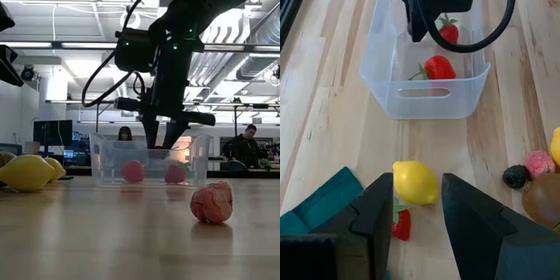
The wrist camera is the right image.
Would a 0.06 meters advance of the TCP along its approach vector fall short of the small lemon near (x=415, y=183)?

Yes.

